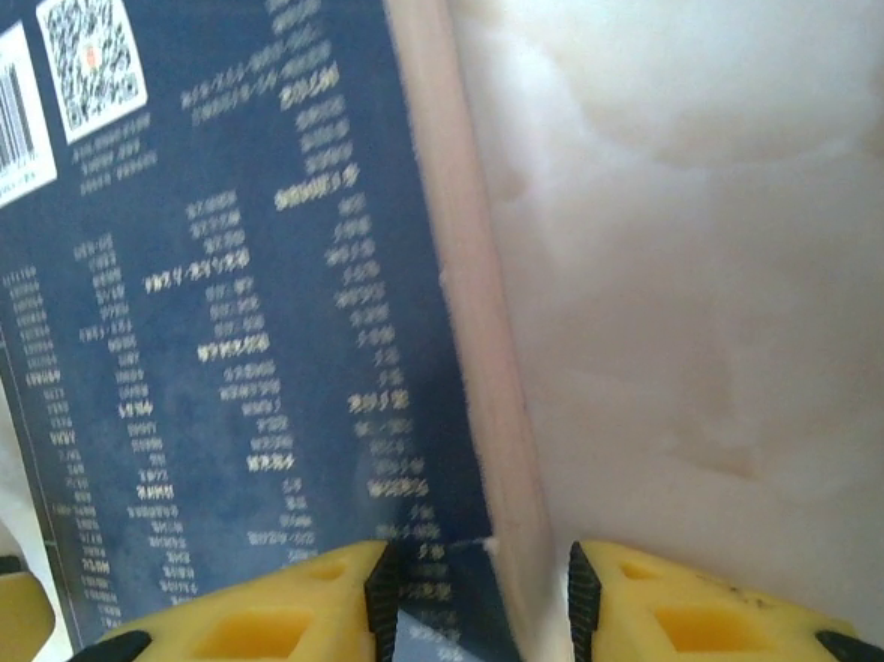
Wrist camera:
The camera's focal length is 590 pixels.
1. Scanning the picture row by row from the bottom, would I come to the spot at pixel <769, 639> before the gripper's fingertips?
Yes
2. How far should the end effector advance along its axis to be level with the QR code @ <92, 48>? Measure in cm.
5.1 cm
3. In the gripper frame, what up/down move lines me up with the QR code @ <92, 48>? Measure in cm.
Up: 7.5 cm
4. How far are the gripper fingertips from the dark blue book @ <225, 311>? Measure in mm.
62 mm
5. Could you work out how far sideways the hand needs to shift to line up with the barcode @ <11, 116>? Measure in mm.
Left: 97 mm
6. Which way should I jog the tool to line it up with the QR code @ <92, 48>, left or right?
Left
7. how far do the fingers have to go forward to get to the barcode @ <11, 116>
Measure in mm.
60 mm
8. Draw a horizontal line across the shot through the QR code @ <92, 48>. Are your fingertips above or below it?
Below
